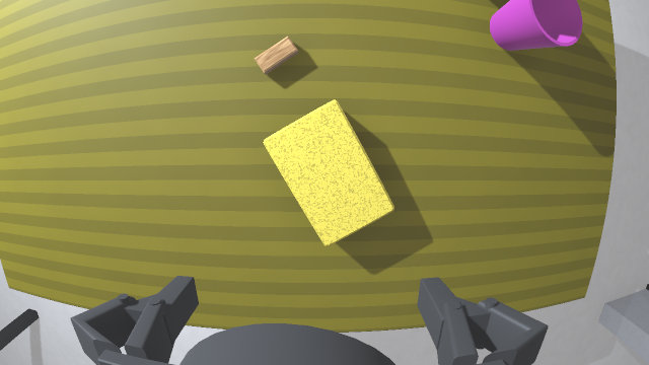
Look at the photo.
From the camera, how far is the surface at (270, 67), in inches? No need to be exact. 11 inches
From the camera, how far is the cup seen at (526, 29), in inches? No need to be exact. 9 inches
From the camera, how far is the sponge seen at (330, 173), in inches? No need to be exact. 11 inches
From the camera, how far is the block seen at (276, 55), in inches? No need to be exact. 11 inches
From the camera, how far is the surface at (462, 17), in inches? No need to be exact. 11 inches
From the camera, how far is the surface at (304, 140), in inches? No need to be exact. 11 inches
